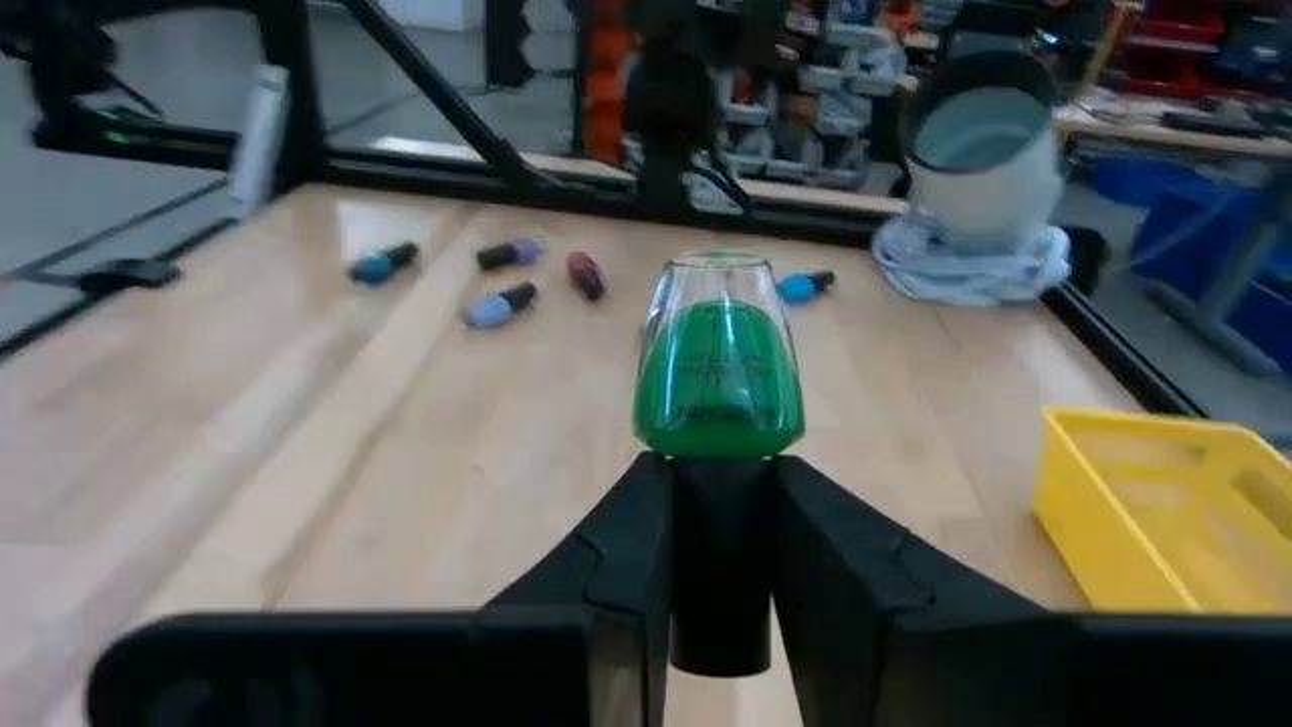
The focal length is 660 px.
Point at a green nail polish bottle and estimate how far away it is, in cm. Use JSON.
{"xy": [721, 378], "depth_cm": 9.3}
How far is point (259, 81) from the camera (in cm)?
61.6
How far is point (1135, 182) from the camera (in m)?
3.46
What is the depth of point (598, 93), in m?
2.56
